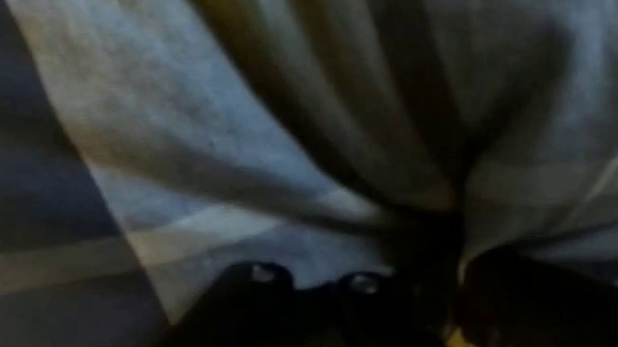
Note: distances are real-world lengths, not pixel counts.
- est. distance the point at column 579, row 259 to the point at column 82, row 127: 9.4 cm
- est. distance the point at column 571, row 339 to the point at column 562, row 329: 0.3 cm
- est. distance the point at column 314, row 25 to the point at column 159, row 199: 4.5 cm
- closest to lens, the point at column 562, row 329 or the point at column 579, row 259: the point at column 562, row 329
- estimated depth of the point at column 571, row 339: 10.1 cm
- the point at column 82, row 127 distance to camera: 12.6 cm
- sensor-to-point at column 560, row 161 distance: 11.8 cm
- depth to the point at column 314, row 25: 12.0 cm
